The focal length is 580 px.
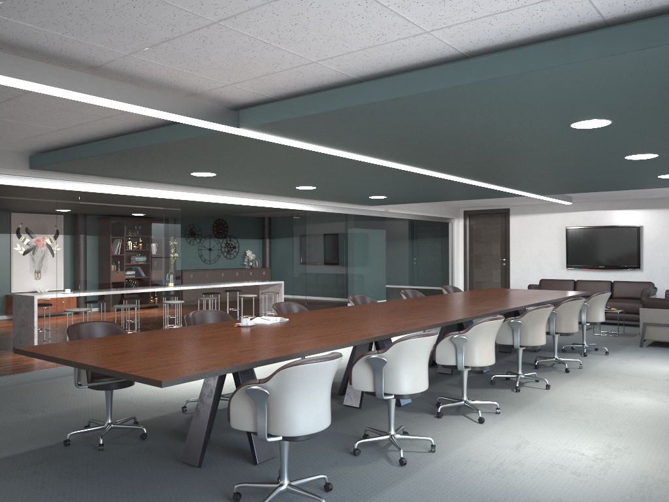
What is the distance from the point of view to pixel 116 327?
407 centimetres

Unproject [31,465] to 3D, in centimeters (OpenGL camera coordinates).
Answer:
(-177, -125, -339)

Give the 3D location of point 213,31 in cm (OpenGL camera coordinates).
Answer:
(-52, 95, -249)

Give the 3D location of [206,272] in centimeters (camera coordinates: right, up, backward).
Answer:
(-313, -54, -1419)

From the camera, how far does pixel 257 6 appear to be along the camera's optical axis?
88.2 inches

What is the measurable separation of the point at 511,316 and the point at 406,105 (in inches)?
187

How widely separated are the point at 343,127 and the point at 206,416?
196cm

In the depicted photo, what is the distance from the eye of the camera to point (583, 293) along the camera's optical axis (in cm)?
739

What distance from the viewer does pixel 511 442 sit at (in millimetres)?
3760

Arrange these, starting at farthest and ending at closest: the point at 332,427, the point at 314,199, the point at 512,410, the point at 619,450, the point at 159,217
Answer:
1. the point at 314,199
2. the point at 159,217
3. the point at 512,410
4. the point at 332,427
5. the point at 619,450

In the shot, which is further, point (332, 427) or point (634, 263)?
point (634, 263)

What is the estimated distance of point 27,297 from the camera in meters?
5.57

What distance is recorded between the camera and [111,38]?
2573 mm

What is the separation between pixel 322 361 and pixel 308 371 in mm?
78

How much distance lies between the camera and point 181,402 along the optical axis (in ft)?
15.8

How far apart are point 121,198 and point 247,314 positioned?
5.63 metres

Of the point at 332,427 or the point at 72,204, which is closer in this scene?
the point at 332,427

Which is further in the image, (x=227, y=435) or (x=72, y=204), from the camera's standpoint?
(x=72, y=204)

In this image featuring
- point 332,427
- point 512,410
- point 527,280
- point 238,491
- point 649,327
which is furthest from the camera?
point 527,280

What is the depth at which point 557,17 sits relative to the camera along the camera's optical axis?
2.36m

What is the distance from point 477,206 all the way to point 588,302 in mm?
5643

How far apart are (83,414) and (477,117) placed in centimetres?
360

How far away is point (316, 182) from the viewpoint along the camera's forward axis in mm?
6545
